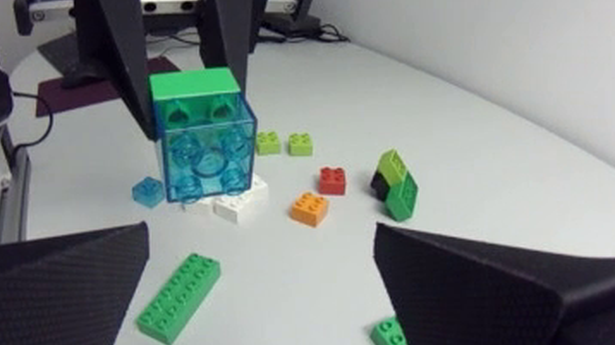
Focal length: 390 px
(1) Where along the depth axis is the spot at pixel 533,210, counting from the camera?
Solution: 18 inches
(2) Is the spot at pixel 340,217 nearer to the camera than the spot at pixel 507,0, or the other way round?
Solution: the spot at pixel 340,217
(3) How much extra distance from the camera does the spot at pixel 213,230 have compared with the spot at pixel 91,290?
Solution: 14 inches
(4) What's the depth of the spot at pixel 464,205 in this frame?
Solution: 19 inches
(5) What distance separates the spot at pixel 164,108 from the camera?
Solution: 5 inches
